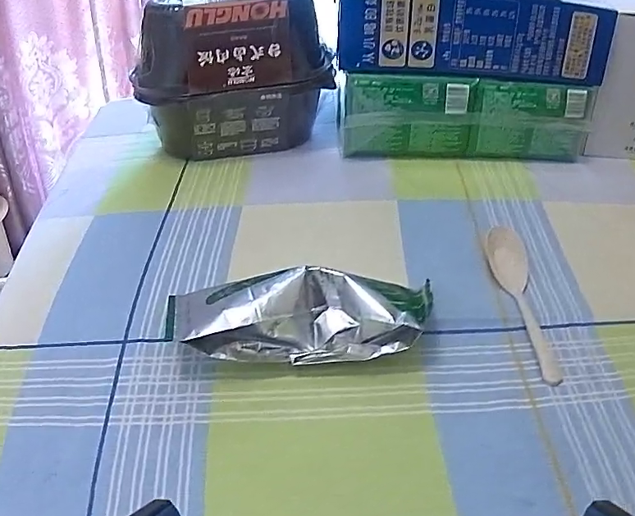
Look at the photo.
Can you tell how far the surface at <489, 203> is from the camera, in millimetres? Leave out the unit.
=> 585
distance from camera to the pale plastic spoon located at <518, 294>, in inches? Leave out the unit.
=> 18.7
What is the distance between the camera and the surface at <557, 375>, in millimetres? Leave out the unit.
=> 411
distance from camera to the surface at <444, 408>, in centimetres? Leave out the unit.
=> 39.3
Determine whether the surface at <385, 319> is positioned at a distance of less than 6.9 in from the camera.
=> No
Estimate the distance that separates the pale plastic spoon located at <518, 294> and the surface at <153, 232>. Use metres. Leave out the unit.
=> 0.324
